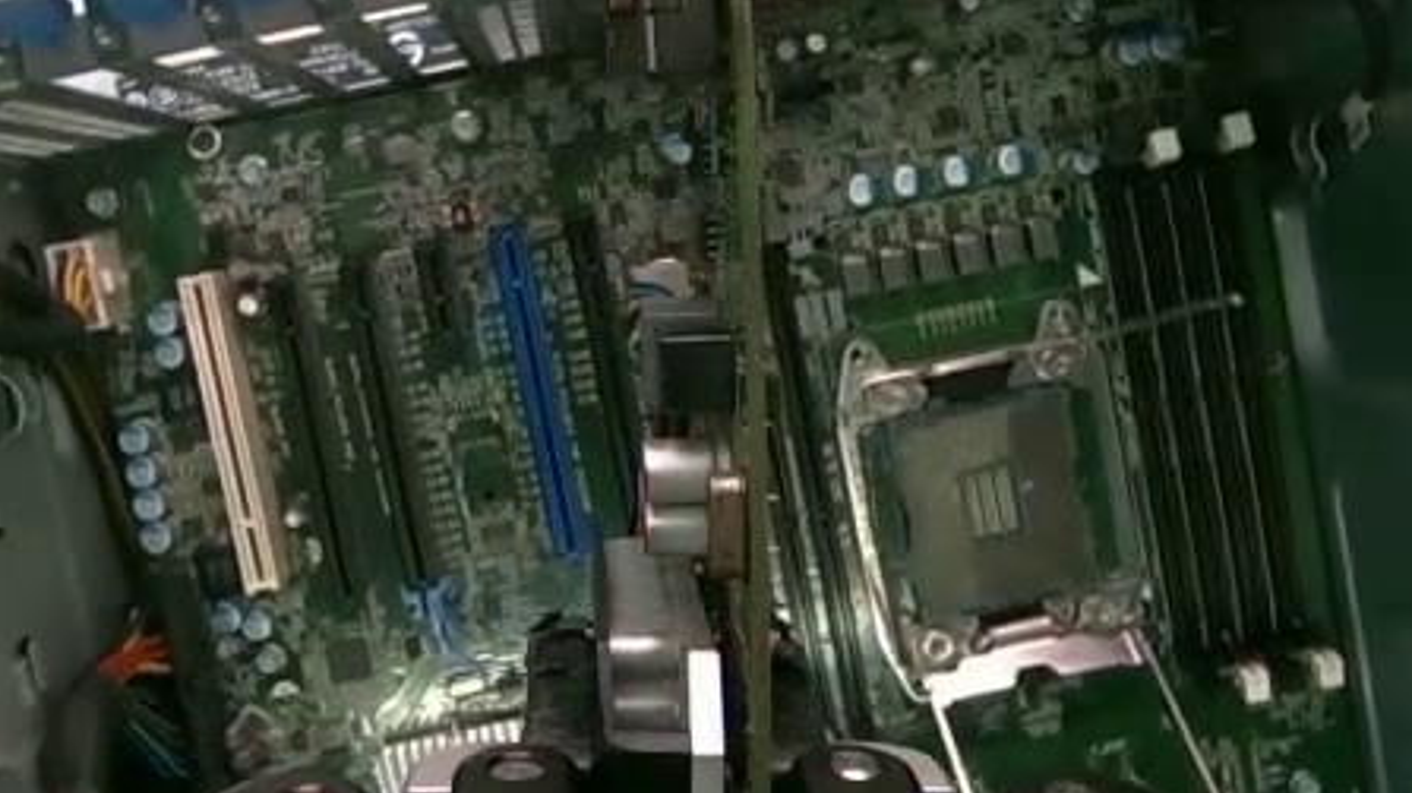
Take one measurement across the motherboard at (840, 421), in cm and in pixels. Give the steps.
Physical size ≈ 31.8 cm
Edges: (140, 539), (1284, 348)
Size in the image = √((1284 - 140)² + (539 - 348)²) = 1160 px
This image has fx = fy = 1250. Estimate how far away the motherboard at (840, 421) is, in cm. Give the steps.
Distance from the camera = focal length × physical size / size in the image = 1250 × 31.8 / 1160 = 34.3 cm
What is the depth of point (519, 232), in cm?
33.3
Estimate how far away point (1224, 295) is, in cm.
34.1
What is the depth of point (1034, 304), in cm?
34.1
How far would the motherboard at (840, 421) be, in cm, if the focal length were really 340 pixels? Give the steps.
Distance from the camera = focal length × physical size / size in the image = 340 × 31.8 / 1160 = 9.3 cm
